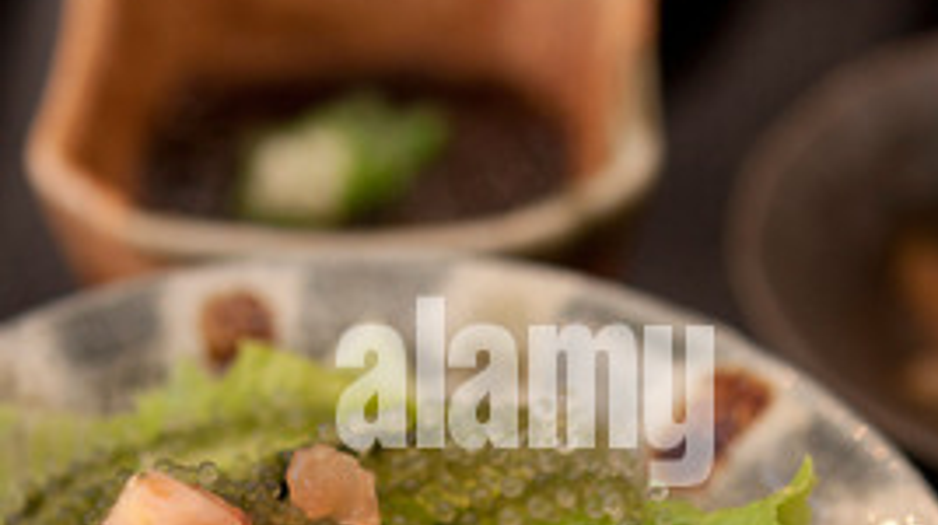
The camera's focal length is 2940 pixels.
depth at the small ceramic bowl near [348, 26] - 478 millimeters
